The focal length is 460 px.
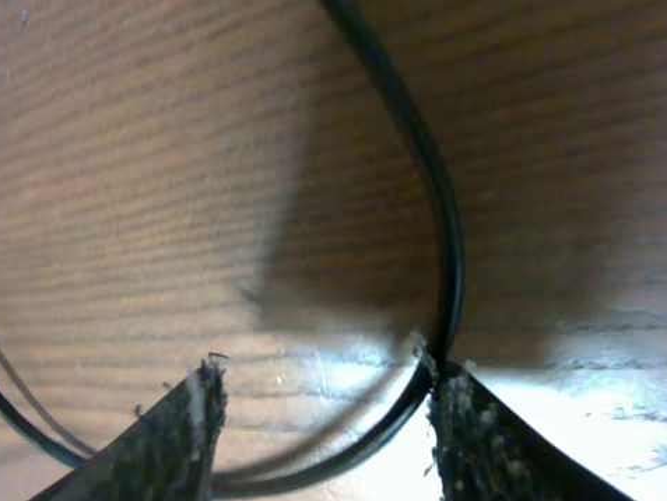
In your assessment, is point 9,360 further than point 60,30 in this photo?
Yes

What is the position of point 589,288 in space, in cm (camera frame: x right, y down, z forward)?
(5.1, 0.8, 9.1)

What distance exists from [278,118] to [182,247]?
0.044m

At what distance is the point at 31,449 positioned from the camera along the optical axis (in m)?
0.167

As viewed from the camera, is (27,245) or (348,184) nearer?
(348,184)

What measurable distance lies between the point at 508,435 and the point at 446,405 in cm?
2.7

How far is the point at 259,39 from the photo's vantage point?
0.096 m

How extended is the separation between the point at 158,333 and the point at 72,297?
1.27 inches

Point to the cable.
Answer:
[441,238]

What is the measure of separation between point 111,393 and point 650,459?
0.480 feet

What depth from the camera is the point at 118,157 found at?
0.116m

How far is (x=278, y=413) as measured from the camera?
0.408 ft

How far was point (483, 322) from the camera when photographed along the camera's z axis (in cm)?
10.0

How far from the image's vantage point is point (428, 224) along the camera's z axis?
0.319 feet

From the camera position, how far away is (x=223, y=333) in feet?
0.401

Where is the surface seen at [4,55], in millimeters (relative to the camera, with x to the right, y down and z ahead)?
(-89, -53, 118)

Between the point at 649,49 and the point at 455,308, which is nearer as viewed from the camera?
the point at 649,49

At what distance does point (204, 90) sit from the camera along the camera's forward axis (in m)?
0.103
